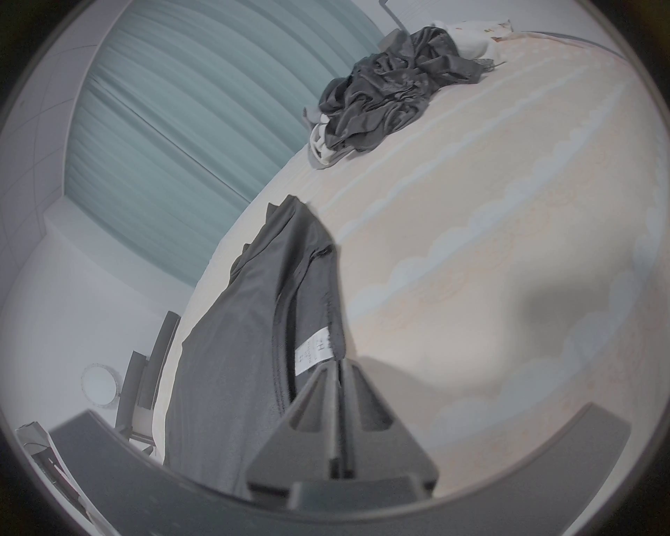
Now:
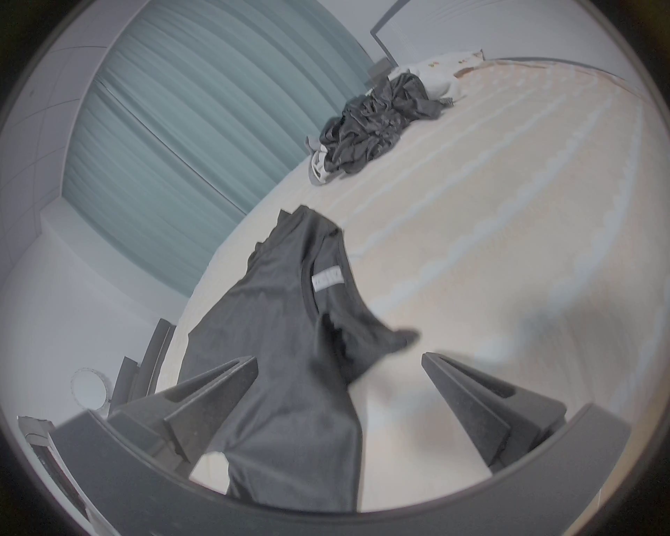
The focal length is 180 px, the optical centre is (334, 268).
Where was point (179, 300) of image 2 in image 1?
[187, 292]
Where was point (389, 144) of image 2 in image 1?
[416, 111]
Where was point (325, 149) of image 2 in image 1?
[326, 119]
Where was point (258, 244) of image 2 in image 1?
[245, 246]
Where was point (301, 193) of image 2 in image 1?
[300, 180]
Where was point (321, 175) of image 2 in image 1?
[323, 155]
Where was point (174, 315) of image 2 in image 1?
[181, 309]
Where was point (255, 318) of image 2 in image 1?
[230, 361]
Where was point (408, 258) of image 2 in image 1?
[487, 346]
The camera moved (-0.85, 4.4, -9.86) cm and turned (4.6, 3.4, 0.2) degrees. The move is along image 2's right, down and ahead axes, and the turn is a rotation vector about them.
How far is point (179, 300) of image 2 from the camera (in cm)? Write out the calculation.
In image 1: (187, 292)
Lens distortion: too large to triangulate
Estimated depth: about 199.5 cm
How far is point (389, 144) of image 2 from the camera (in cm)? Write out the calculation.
In image 1: (416, 111)
Lens distortion: too large to triangulate
Estimated depth: about 31.5 cm
